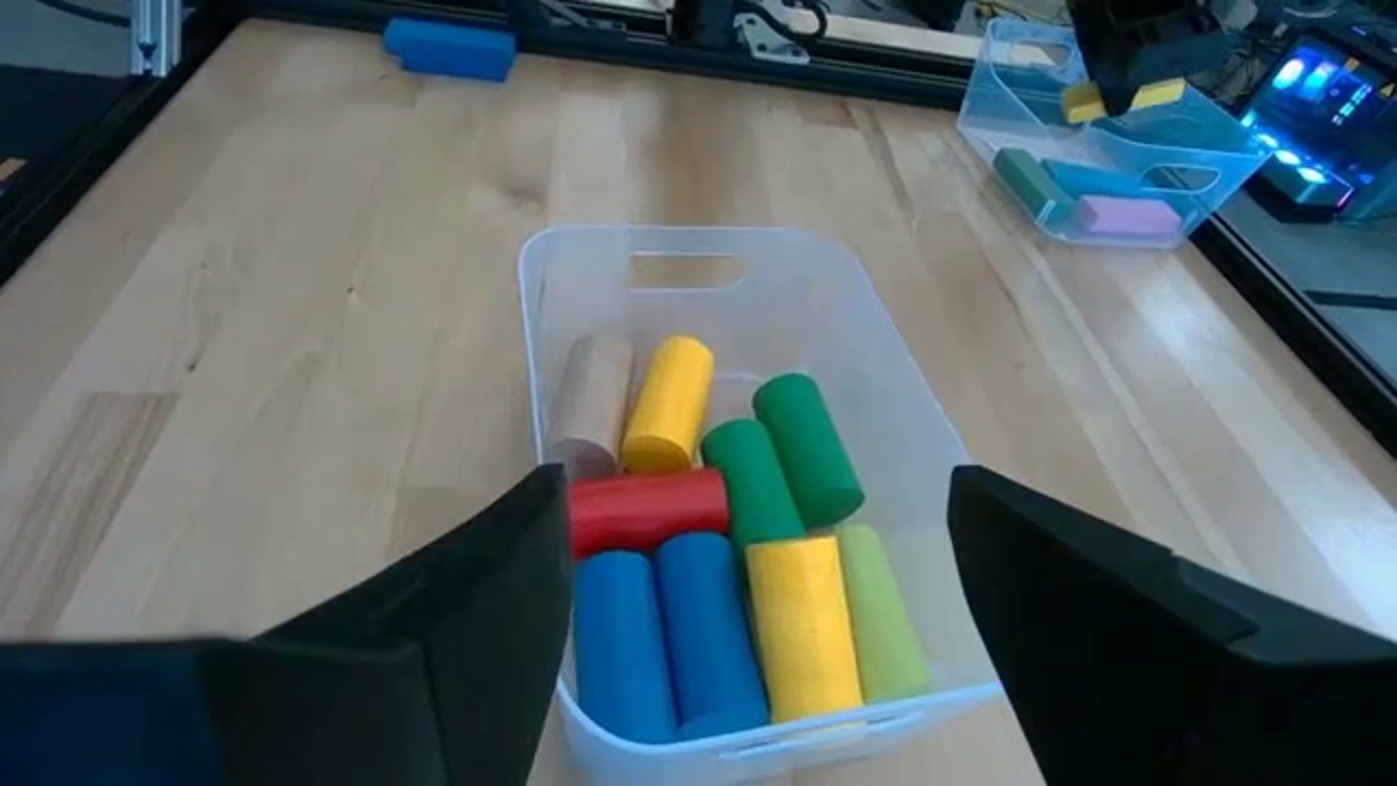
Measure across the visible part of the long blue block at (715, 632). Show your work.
Physical size ≈ 2.7 cm
Edges: (666, 640), (748, 628)
Apparent size = sqrt((748 - 666)^2 + (640 - 628)^2) = 83 px
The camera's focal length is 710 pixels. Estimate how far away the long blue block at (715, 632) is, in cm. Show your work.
Depth = focal length * physical size / apparent size = 710 * 2.7 / 83 = 23.1 cm
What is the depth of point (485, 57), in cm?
51.1
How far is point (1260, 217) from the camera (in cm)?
255.2
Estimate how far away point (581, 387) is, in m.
0.29
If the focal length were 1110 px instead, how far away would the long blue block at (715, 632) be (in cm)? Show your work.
Depth = focal length * physical size / apparent size = 1110 * 2.7 / 83 = 36.1 cm
